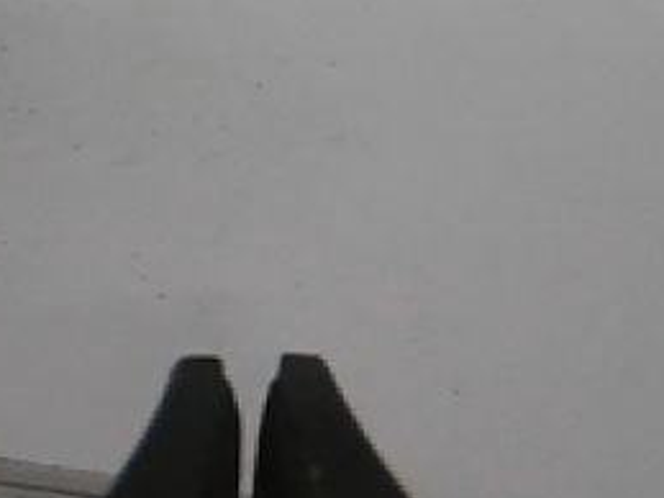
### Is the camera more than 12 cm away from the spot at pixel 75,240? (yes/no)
yes

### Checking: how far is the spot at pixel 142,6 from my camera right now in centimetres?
16.4 cm

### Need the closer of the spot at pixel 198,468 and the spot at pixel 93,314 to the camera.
the spot at pixel 198,468

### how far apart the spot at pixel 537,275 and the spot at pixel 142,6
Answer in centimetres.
6.3 cm

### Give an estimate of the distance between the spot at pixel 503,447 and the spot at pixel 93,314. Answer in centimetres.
5.4 cm

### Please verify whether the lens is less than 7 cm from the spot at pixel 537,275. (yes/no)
no

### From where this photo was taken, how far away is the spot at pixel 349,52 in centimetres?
16.7 cm

